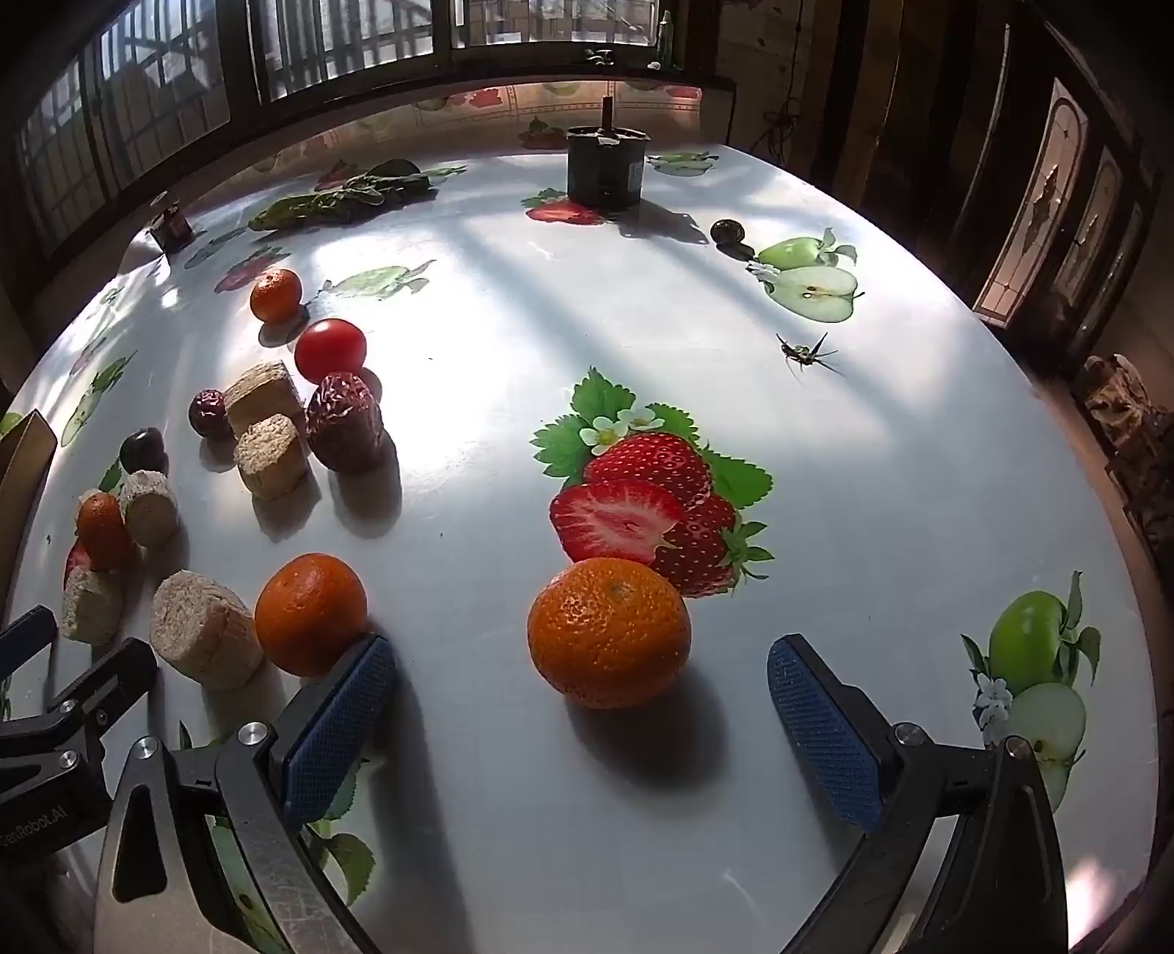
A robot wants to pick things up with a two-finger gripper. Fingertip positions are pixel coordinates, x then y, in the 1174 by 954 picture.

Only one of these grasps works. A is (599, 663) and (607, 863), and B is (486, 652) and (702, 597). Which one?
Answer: B

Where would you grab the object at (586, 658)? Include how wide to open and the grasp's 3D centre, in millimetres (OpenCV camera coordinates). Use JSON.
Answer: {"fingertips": [[493, 614], [719, 667]], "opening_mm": 59, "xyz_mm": [6, 34, 109]}

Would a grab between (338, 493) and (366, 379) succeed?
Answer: Yes

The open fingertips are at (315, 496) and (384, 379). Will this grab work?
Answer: Yes

